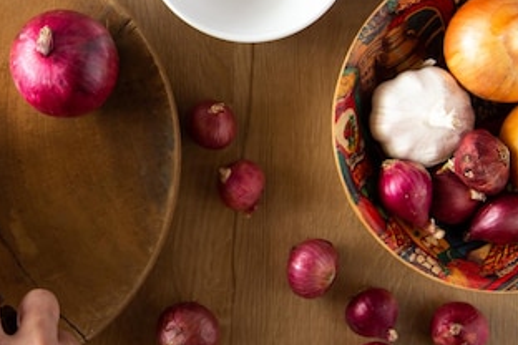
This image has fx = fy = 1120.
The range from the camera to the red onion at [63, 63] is 0.63 meters.
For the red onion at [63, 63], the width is 0.06 meters.
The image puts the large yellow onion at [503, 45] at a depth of 0.63 meters.
